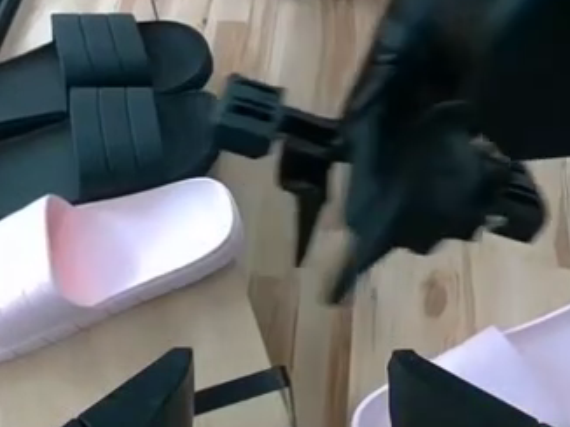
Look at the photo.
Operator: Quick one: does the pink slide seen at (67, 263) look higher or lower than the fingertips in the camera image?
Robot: In the camera image, the pink slide seen at (67, 263) appears higher than the fingertips.
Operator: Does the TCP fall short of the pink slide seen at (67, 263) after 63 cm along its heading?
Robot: no
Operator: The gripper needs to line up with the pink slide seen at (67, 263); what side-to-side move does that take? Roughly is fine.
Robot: Roughly 14 cm to the left.
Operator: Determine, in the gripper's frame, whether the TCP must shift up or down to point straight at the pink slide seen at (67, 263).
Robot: Go down.
